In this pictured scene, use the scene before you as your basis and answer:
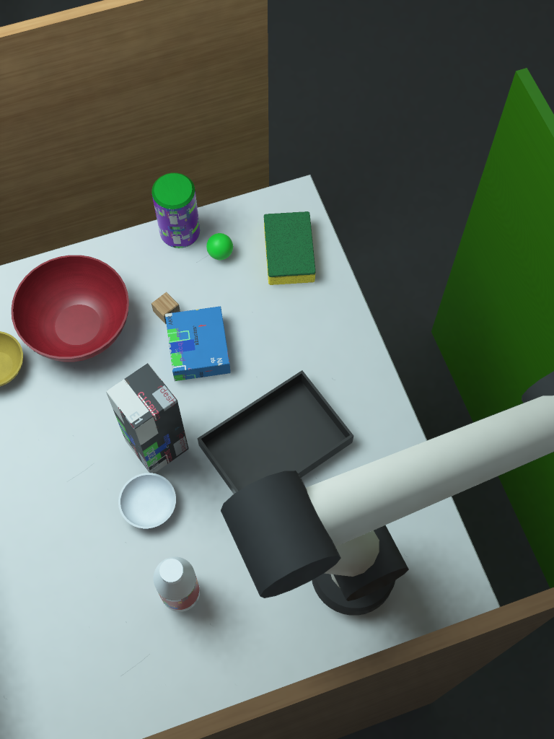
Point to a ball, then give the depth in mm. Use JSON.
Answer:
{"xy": [219, 246], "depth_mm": 1567}

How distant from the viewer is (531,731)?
6.955ft

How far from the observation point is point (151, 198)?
6.577 feet

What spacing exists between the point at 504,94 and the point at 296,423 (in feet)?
5.58

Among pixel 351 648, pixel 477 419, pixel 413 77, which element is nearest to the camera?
pixel 351 648

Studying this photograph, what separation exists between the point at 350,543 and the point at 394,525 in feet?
1.04

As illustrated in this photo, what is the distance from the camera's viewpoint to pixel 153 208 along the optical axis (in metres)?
2.04

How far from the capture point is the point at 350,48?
2.88m

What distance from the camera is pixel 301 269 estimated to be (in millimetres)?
1559

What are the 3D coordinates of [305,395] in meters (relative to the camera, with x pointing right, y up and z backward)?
(0.043, -0.039, -1.504)

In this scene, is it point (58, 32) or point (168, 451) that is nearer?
point (168, 451)

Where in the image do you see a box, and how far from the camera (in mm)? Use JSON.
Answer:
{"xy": [198, 343], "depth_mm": 1502}

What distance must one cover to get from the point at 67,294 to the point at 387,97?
1547 mm

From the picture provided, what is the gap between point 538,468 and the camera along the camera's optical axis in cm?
208.3

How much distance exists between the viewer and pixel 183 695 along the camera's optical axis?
52.31 inches

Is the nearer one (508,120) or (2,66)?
(2,66)

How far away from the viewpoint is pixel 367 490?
3.396ft

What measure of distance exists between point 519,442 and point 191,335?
55.9 cm

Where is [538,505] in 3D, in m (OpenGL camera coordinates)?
(0.567, -0.295, -2.152)
